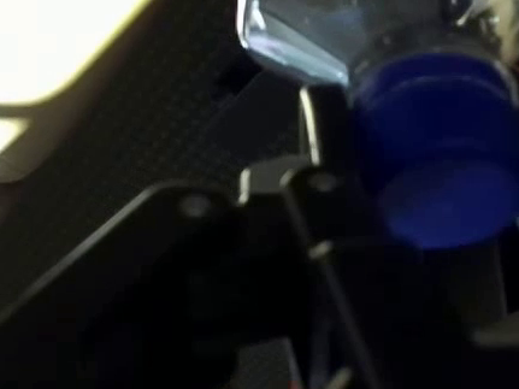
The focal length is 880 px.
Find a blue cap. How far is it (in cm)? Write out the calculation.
Location: (447, 163)
Endpoints: (411, 56), (473, 242)
Span in pixels = sqrt((473 - 411)**2 + (242 - 56)**2) = 196 px
Real span ~ 3.5 cm
Distance from the camera = focal length * real span / span in pixels = 880 * 3.5 / 196 = 15.7 cm
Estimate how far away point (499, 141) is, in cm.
14.9
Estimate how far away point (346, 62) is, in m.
0.180
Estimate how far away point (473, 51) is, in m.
0.164
